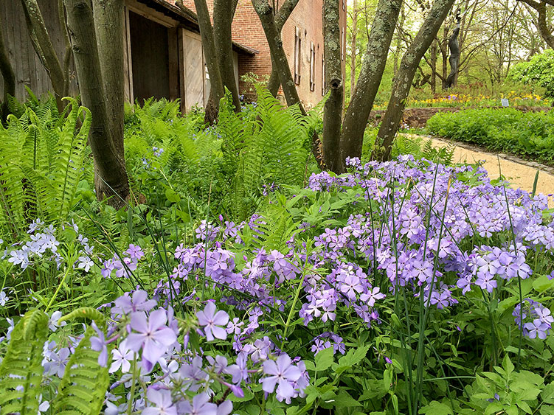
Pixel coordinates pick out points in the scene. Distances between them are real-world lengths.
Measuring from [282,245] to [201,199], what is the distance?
4.22 ft

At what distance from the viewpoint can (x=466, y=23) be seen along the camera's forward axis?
28.8m

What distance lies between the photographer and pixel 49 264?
146 centimetres

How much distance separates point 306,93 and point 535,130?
14888 mm

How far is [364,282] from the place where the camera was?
40.1 inches

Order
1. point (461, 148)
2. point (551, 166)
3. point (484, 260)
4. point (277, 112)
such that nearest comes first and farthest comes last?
point (484, 260) → point (277, 112) → point (551, 166) → point (461, 148)

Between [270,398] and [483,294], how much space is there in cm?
55

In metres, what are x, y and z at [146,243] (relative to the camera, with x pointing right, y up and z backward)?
(-0.51, -0.14, -1.68)

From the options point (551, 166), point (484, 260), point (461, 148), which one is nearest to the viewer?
point (484, 260)

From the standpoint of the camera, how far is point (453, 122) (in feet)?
33.1

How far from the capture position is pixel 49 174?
2.09 meters

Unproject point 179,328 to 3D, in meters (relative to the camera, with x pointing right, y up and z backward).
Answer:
(-0.11, -0.13, -0.47)

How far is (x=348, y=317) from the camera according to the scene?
1.05 metres

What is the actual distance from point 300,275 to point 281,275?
0.34 feet

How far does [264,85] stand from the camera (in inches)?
132

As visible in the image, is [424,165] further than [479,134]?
No

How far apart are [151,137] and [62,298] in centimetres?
225

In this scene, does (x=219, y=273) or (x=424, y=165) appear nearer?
(x=219, y=273)

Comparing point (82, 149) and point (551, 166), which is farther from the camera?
point (551, 166)

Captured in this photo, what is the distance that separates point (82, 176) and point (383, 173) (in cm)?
180

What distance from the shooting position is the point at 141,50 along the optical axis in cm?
1197

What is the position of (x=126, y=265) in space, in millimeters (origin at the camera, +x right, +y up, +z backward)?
(-382, -148, -1091)

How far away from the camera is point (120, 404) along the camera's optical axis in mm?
770
